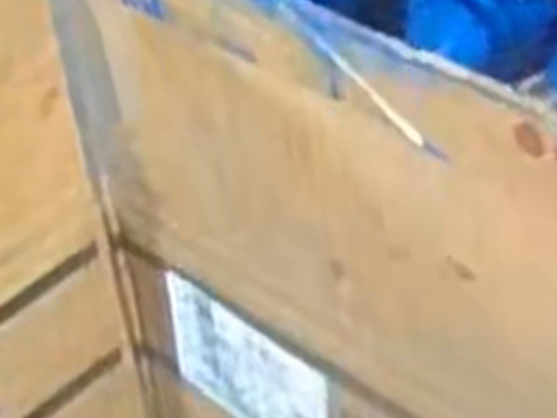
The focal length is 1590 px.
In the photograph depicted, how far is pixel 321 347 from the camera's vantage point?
64.5 centimetres

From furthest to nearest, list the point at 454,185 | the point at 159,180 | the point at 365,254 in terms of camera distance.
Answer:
the point at 159,180
the point at 365,254
the point at 454,185

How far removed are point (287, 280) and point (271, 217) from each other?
2.9 centimetres

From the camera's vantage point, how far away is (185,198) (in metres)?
0.668

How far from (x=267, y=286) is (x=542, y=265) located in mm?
166

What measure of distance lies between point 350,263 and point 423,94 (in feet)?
0.336

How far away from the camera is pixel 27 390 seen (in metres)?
0.723

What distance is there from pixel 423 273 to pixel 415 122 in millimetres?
64

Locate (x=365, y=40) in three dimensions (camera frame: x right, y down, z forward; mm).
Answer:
(29, -57, 532)

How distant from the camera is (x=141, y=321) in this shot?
2.475 ft

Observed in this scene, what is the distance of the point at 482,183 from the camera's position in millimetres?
520

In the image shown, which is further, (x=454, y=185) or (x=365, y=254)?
(x=365, y=254)

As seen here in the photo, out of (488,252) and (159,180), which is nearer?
(488,252)

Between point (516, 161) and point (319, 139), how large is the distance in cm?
9.6

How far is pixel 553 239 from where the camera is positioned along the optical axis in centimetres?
50.6

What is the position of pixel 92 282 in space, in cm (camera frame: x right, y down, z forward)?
(-8.4, 3.3, 72.6)

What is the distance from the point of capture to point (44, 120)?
26.07 inches

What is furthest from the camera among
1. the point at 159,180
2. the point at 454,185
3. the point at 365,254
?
the point at 159,180

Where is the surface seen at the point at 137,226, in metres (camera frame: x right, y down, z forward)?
(-0.062, 0.007, 0.705)

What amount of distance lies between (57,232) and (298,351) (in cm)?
11.8

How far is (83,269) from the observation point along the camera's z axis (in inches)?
28.38

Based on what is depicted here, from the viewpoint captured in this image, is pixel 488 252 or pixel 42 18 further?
pixel 42 18

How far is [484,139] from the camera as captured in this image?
19.96 inches
